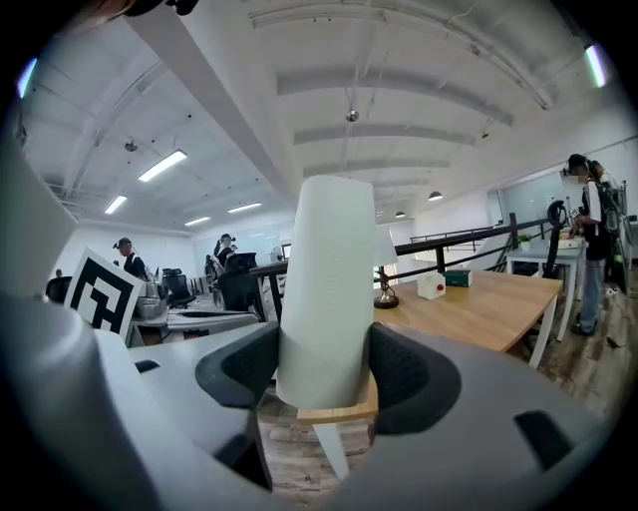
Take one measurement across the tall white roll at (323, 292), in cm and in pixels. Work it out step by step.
Actual span ≈ 5.5 cm
Endpoints: (285, 289), (373, 297)
Span in the image = √((373 − 285)² + (297 − 289)²) = 88 px
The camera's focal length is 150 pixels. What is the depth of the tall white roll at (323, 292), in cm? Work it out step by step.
Distance = focal length × actual span / span in the image = 150 × 5.5 / 88 = 9.4 cm
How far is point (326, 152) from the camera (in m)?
3.708
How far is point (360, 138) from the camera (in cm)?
319.9
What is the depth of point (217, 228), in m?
5.610
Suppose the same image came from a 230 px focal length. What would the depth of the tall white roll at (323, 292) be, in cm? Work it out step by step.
Distance = focal length × actual span / span in the image = 230 × 5.5 / 88 = 14.4 cm
